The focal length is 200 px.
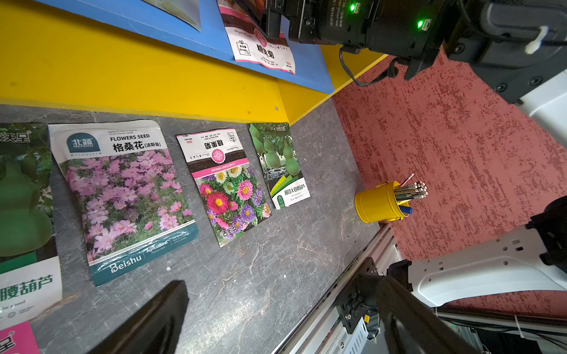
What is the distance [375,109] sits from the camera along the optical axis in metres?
0.682

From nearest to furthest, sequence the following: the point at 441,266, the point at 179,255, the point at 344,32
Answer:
the point at 344,32, the point at 179,255, the point at 441,266

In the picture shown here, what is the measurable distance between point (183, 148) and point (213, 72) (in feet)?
0.528

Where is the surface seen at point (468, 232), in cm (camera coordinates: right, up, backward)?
(54.3, -15.3, -57.6)

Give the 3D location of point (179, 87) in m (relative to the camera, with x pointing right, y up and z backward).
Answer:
(-0.164, 0.133, -0.321)

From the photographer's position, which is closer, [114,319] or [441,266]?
[114,319]

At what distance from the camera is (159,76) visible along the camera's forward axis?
0.304m

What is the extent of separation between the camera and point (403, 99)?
2.045 feet

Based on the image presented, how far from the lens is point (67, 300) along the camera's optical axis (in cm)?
18.8

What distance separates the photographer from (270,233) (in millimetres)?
368

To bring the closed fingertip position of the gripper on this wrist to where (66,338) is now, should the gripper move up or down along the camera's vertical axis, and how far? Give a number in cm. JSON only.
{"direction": "down", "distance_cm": 9.0}

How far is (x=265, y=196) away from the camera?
388 millimetres

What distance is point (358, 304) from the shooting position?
1.463ft

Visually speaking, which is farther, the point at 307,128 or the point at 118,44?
the point at 307,128

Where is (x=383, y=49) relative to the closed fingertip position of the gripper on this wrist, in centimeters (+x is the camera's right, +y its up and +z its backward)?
(9.3, 15.9, -8.6)

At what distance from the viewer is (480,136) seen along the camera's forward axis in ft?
1.722

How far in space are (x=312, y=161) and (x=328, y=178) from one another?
0.233 feet

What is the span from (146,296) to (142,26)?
0.849 feet

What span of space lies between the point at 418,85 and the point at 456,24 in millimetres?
544

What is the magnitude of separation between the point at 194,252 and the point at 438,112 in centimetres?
69.9

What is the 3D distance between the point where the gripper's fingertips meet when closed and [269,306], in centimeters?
27.5

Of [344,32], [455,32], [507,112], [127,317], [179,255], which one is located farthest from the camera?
[507,112]

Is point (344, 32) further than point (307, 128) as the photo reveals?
No

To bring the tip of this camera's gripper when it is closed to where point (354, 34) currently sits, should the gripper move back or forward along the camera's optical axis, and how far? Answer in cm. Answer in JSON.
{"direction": "forward", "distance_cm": 9.2}

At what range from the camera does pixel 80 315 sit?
192 mm

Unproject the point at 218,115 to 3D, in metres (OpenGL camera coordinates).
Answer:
(-0.113, 0.101, -0.357)

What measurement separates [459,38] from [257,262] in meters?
0.343
